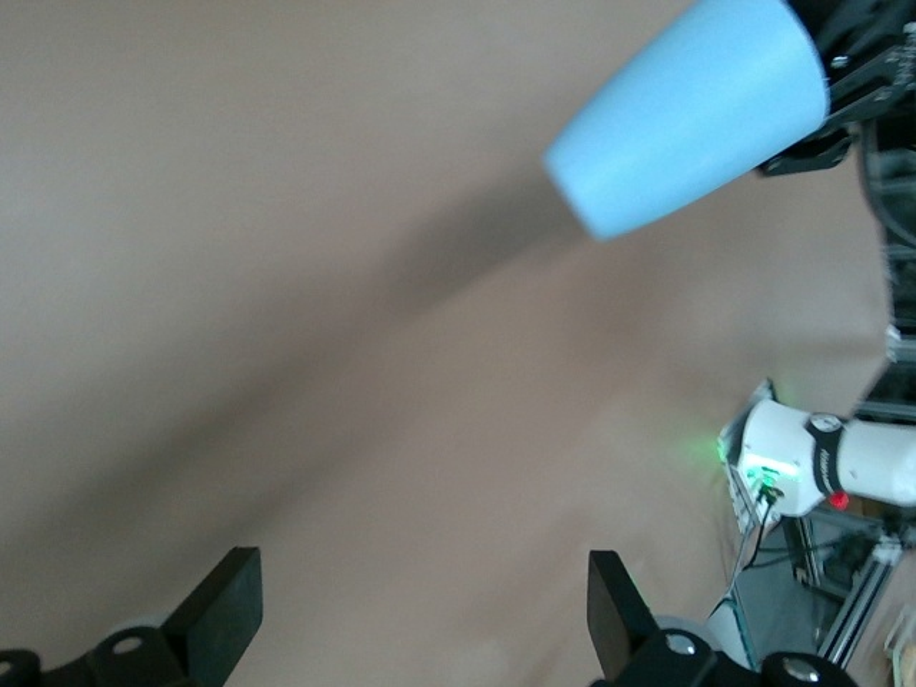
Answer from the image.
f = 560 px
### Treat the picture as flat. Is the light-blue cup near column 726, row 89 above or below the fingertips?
above

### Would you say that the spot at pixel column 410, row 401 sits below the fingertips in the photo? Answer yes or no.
no

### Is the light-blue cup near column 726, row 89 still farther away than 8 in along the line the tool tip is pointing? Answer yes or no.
no

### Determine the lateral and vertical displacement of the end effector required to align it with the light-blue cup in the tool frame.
right: 5.2 in, up: 6.9 in

